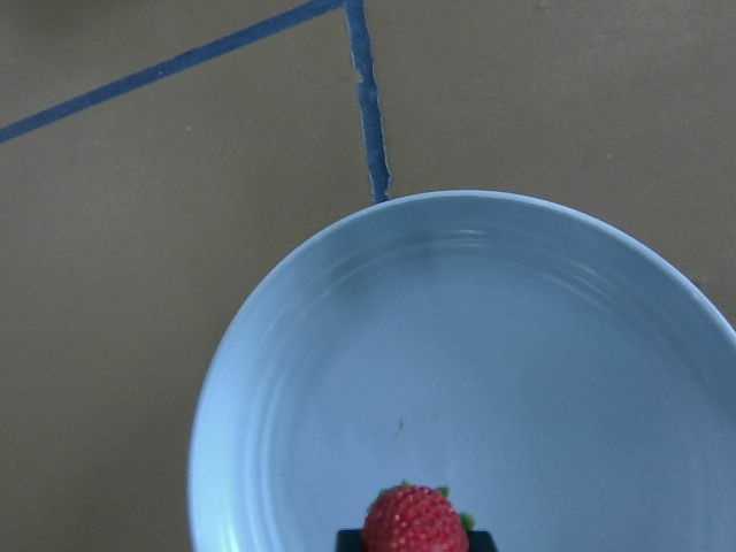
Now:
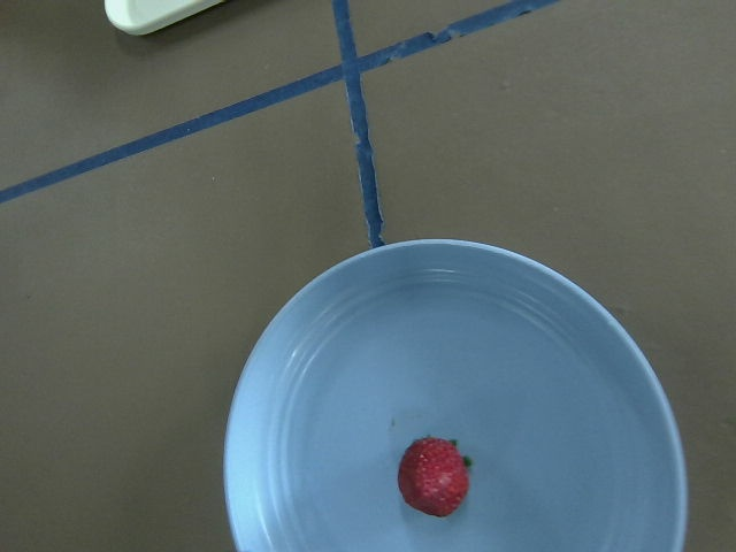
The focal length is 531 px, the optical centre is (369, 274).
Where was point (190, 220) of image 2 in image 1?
[160, 178]
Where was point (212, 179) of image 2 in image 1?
[186, 130]
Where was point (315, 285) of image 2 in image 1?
[304, 251]
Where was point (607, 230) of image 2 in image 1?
[679, 181]
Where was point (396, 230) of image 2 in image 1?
[406, 185]
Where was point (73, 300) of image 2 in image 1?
[26, 274]
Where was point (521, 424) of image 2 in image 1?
[566, 430]
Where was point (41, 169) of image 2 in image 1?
out of view
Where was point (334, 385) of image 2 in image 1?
[327, 377]
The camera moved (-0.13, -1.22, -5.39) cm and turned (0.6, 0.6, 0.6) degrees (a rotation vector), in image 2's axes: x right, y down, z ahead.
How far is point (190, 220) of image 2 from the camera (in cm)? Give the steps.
In image 1: (160, 178)
Lens distortion: small
Without the rotation = (160, 178) rotated by (-0.6, -0.6, -0.6) degrees = (153, 186)
Shift in x = 153 − 190 = -37 px
Pixels from centre = 153 − 369 = -216 px
Depth = (focal length × move right − pixels from centre × move ahead) / shift = (531 × (-0.13) − (-216) × (-5.39)) / (-37) = (-69.03 − 1164.24) / (-37) = -1233.27 / (-37) = 33.3 cm
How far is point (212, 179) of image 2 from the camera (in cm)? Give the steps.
In image 1: (186, 130)
Lens distortion: small
Without the rotation = (186, 130) rotated by (-0.6, -0.6, -0.6) degrees = (179, 137)
Shift in y = 137 − 179 = -42 px
Pixels from centre = 137 − 274 = -137 px
Depth = (focal length × move down − pixels from centre × move ahead) / shift = (531 × (-1.22) − (-137) × (-5.39)) / (-42) = (-647.82 − 738.43) / (-42) = -1386.25 / (-42) = 33.0 cm
